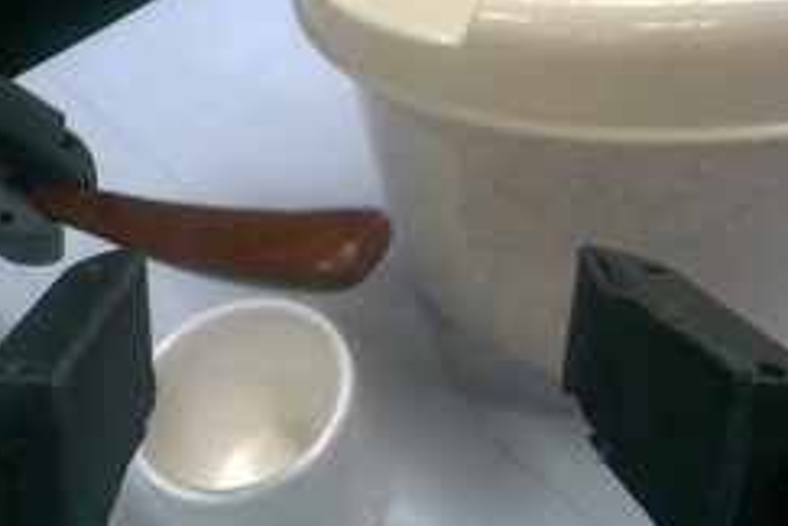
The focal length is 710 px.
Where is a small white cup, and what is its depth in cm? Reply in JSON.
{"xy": [215, 452], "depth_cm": 22.8}
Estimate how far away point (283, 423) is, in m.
0.243
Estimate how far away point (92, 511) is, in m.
0.076
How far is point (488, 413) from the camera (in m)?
0.240
